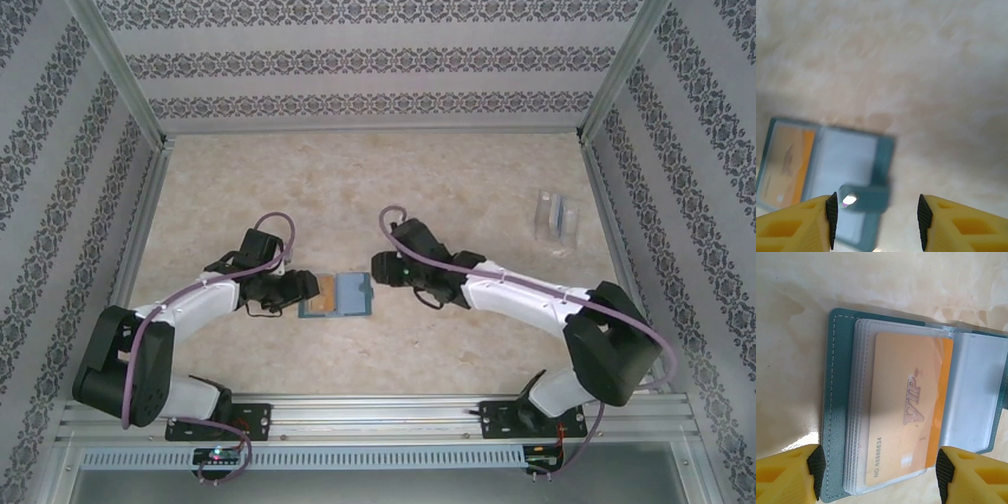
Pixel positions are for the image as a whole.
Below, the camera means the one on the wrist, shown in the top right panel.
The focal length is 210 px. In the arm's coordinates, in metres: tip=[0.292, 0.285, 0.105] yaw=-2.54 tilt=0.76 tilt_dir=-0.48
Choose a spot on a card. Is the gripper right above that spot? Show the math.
Card: pixel (785, 161)
Where the gripper would land: (922, 187)
Gap right in the picture ≈ -0.143 m
Gap up in the picture ≈ 0.024 m
Picture right, in the arm's axes = (cos(yaw), sin(yaw)) = (cos(-2.54), sin(-2.54)) = (-0.824, -0.566)
Picture up, in the arm's axes = (-sin(yaw), cos(yaw)) = (0.566, -0.824)
Move = gap right × picture right + gap up × picture up = -0.143 × (-0.824, -0.566) + 0.024 × (0.566, -0.824) = (0.131, 0.061) m
Target = tip + move = (0.292, 0.285) + (0.131, 0.061) = (0.423, 0.346) m
Distance to move = √(0.131² + 0.061²) = 0.145 m
Lined up (within 0.02 m)? 0.145 ≥ 0.02, so no
